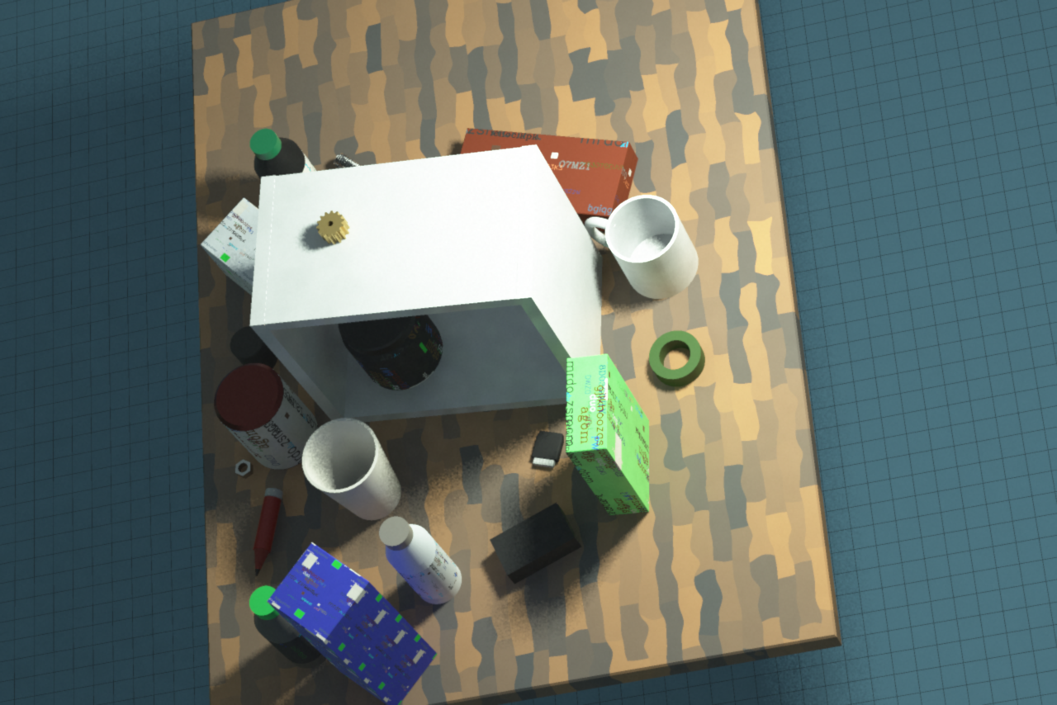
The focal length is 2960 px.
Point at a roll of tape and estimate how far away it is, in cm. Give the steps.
Location: (671, 344)
Edges: (664, 333), (689, 383)
Apparent size = √((689 - 664)² + (383 - 333)²) = 56 px
Real size ≈ 5.7 cm
Depth = focal length · real size / apparent size = 2960 · 5.7 / 56 = 301.3 cm
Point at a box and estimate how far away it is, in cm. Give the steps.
Location: (352, 626)
Edges: (324, 655), (382, 595)
Apparent size = √((382 - 324)² + (655 - 595)²) = 83 px
Real size ≈ 8.0 cm
Depth = focal length · real size / apparent size = 2960 · 8.0 / 83 = 285.3 cm
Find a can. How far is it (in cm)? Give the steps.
Location: (264, 415)
Edges: (227, 374), (302, 454)
Apparent size = √((302 - 227)² + (454 - 374)²) = 110 px
Real size ≈ 11.6 cm
Depth = focal length · real size / apparent size = 2960 · 11.6 / 110 = 312.1 cm
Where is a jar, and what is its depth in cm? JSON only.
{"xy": [395, 349], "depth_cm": 294.1}
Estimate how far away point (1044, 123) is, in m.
3.909
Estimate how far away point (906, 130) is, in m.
3.963
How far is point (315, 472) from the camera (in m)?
2.922
